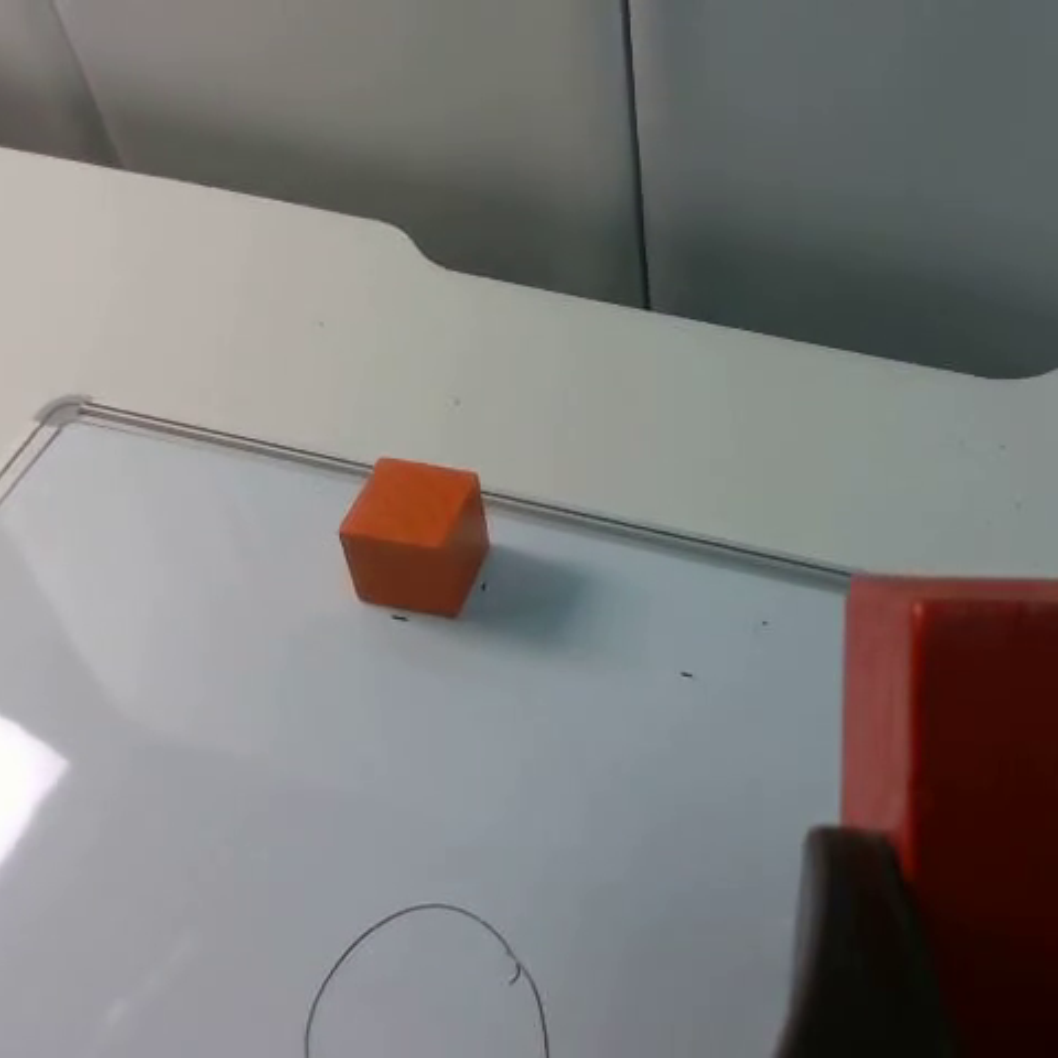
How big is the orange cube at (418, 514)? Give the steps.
True size ≈ 6.9 cm
Edge pixels: (402, 608), (427, 463)
Size in pixels = √((427 - 402)² + (608 - 463)²) = 147 px
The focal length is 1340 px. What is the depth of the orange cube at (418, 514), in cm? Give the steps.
Depth = focal length × true size / size in pixels = 1340 × 6.9 / 147 = 62.9 cm
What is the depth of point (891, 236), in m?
0.751
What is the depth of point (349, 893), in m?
0.543
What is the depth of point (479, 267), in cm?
90.0
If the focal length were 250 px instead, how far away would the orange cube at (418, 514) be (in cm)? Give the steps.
Depth = focal length × true size / size in pixels = 250 × 6.9 / 147 = 11.7 cm
